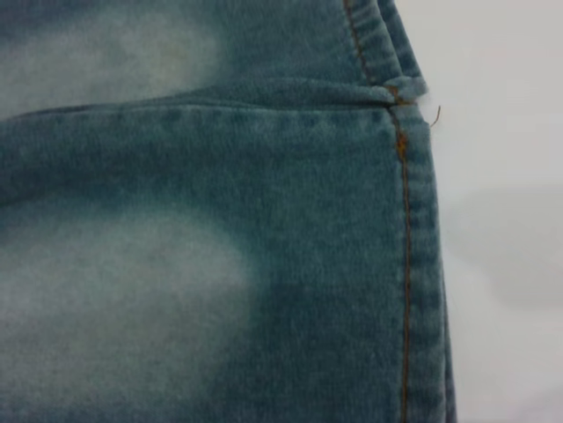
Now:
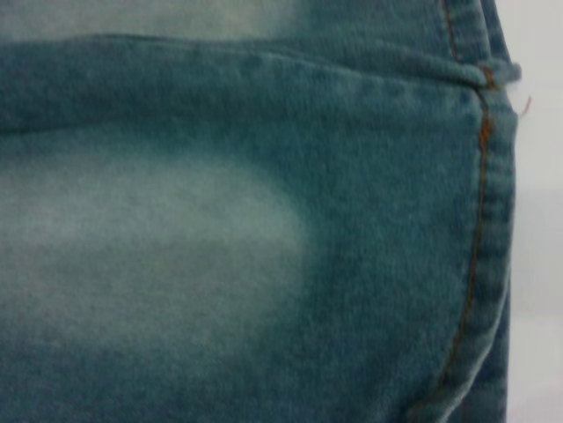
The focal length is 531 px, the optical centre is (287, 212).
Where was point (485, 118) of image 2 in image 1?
[398, 132]
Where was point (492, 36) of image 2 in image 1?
[402, 55]
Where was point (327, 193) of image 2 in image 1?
[264, 225]
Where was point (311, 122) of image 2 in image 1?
[239, 161]
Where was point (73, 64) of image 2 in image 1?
[8, 144]
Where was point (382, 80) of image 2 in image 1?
[296, 113]
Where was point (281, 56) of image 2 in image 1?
[198, 106]
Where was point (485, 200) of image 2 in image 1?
[410, 208]
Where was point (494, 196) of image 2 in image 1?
[418, 204]
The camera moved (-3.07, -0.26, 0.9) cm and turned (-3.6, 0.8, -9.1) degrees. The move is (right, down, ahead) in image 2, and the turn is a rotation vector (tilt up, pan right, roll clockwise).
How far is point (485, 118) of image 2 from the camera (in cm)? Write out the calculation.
Same point in image 1: (398, 132)
Lens distortion: small
With the camera's turn undone = (398, 132) rotated by (3.6, -0.8, 9.1) degrees = (405, 116)
Shift in x = 405 - 485 = -80 px
Pixels from centre = 405 - 287 = 118 px
Depth = (focal length · move right - pixels from centre · move ahead) / shift = (531 · (-3.07) - 118 · 0.9) / (-80) = (-1630.17 - 106.2) / (-80) = -1736.37 / (-80) = 21.7 cm
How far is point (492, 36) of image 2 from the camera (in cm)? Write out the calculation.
Same point in image 1: (402, 55)
Lens distortion: small
With the camera's turn undone = (402, 55) rotated by (3.6, -0.8, 9.1) degrees = (423, 39)
Shift in x = 423 - 492 = -69 px
Pixels from centre = 423 - 287 = 136 px
Depth = (focal length · move right - pixels from centre · move ahead) / shift = (531 · (-3.07) - 136 · 0.9) / (-69) = (-1630.17 - 122.4) / (-69) = -1752.57 / (-69) = 25.4 cm
